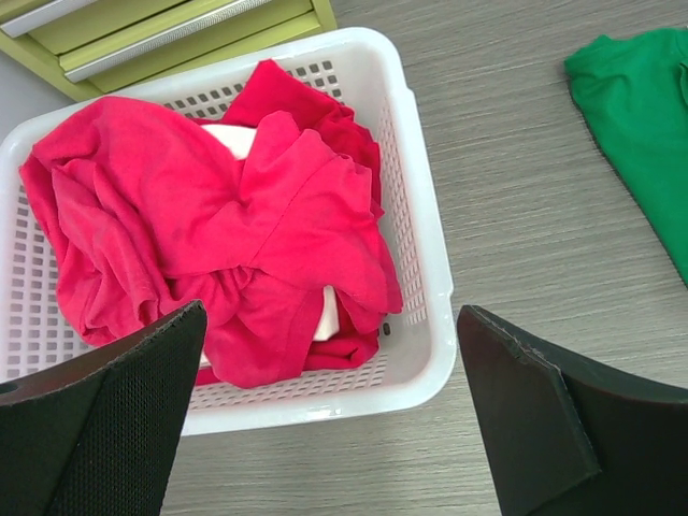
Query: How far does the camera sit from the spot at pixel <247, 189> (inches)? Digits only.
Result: 12.1
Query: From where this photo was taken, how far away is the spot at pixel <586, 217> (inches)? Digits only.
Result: 13.4
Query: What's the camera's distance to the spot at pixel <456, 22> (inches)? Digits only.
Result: 15.9
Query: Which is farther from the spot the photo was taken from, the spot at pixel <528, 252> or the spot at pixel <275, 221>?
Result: spot at pixel <528, 252>
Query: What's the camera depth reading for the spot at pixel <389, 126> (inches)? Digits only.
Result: 11.8
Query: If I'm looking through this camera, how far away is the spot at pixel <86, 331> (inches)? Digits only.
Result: 13.3
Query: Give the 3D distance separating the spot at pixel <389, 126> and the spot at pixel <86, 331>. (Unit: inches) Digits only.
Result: 11.3
